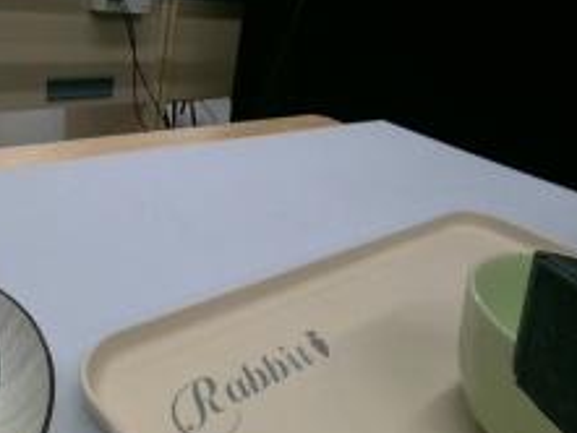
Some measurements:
Input: How far does the camera sit from the spot at (163,189)? (Unit: metres)
Output: 0.434 m
Input: Please report the distance between the lens and the spot at (345,147). (Unit: metres)
Output: 0.636 m
Input: Depth estimate for the spot at (118,228), please. (Unit: metres)
Output: 0.361 m
Input: need distance the spot at (163,189) to the spot at (118,228)
(Unit: metres)
Output: 0.080 m
Input: Is the spot at (296,22) more than 0.7 m from where the picture was taken? True or false?
Output: true
Input: Please report the distance between the lens and the spot at (257,329). (Unit: metres)
Output: 0.291 m
